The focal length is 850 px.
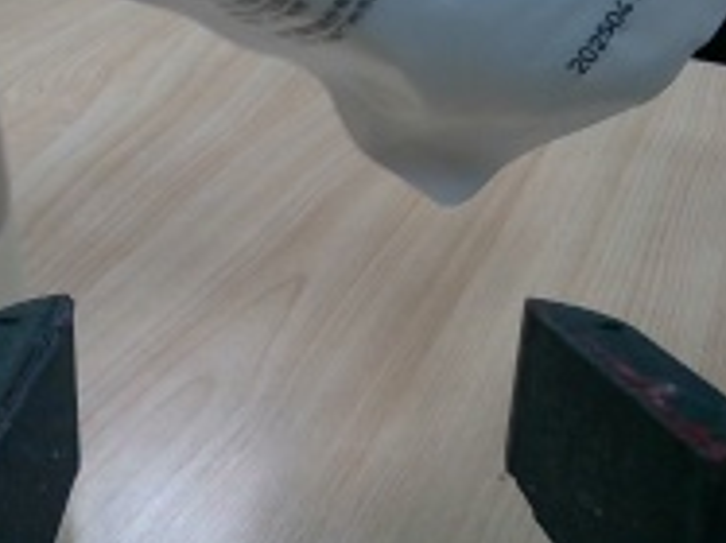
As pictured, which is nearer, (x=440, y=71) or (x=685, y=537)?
(x=685, y=537)

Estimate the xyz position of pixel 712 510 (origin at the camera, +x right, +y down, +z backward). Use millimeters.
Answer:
(28, 20, -74)

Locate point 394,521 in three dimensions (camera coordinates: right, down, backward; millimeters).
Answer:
(6, 51, -174)

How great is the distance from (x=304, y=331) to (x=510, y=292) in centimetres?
6.1

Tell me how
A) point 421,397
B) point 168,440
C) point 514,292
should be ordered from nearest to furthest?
point 168,440 → point 421,397 → point 514,292

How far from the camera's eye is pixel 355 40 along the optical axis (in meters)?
0.126

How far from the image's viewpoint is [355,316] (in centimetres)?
22.8

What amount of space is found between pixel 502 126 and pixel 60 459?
91 millimetres

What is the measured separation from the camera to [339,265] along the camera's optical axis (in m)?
0.246

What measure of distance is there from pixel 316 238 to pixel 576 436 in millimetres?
169

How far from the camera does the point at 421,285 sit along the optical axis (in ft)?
0.797

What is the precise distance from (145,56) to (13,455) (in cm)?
31.8

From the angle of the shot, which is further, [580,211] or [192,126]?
[192,126]

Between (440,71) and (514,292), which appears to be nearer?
(440,71)

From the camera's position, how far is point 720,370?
8.89 inches

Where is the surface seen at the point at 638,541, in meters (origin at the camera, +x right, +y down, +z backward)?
(0.025, 0.025, -0.083)

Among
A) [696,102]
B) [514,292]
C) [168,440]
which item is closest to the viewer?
[168,440]

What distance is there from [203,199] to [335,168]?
49mm

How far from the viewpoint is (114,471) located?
176mm

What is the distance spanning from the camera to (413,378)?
0.691 ft

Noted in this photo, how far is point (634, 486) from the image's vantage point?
0.274 feet

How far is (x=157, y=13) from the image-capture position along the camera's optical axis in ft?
1.334
